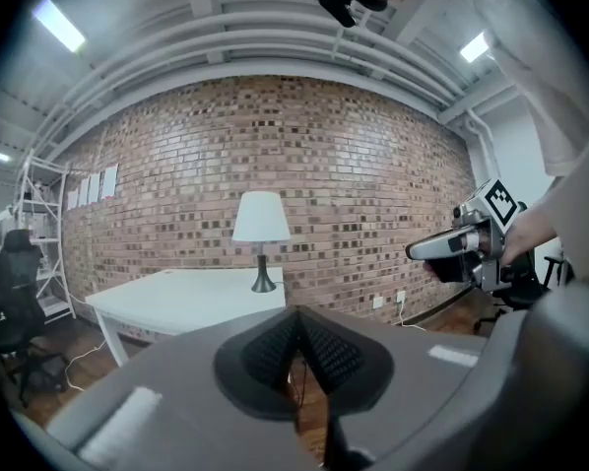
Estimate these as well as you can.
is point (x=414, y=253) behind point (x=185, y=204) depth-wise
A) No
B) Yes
A) No

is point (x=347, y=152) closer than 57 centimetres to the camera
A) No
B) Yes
A) No

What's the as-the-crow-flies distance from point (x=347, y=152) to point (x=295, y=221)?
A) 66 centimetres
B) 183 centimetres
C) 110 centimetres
A) 66 centimetres

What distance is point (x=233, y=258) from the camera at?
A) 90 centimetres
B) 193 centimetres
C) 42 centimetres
A) 90 centimetres

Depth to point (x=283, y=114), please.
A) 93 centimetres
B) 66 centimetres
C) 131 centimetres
A) 93 centimetres

